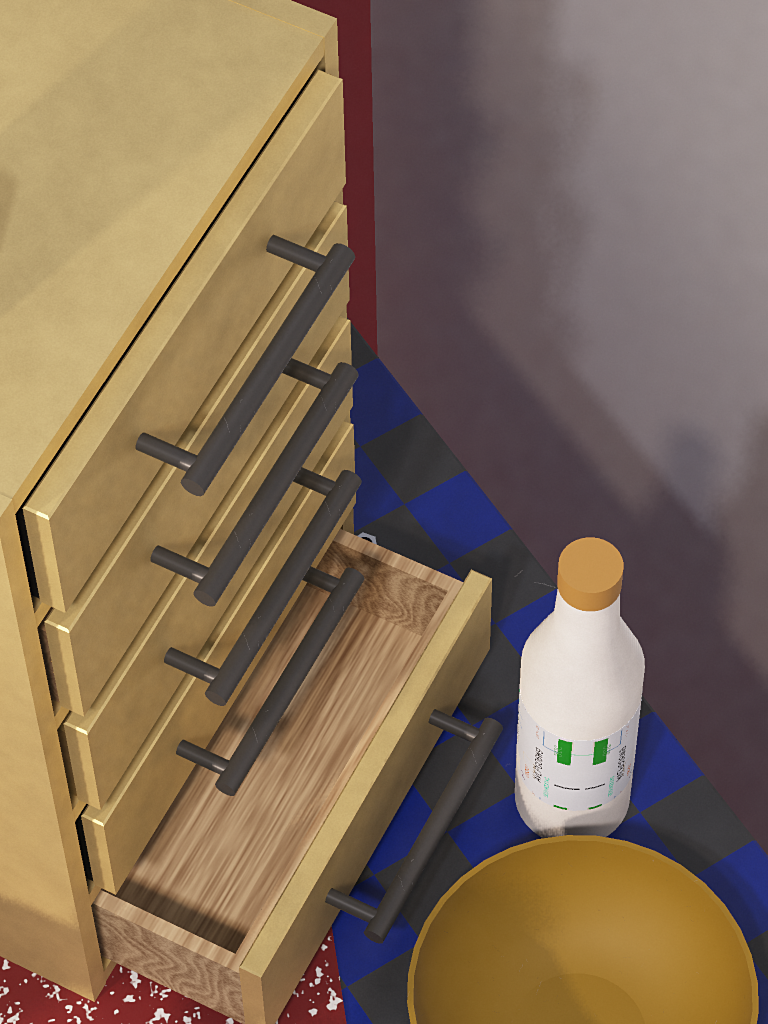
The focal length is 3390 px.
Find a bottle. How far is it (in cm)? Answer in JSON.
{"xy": [579, 702], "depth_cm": 162.1}
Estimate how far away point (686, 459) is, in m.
2.246
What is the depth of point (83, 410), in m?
1.350
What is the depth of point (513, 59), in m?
2.175
